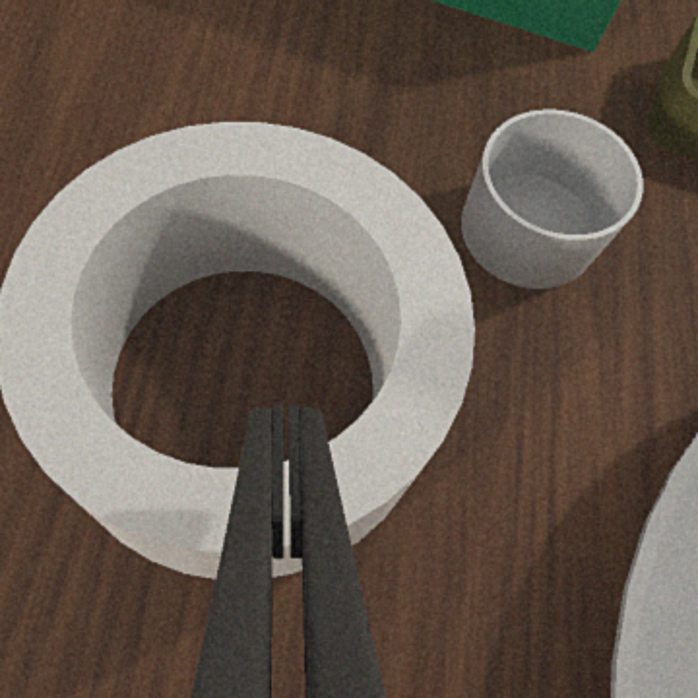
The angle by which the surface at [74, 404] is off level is 0 deg.
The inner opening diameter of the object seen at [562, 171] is 4.3 cm.
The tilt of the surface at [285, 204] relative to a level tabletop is 90 deg.
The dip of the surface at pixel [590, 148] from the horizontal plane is 88 deg.
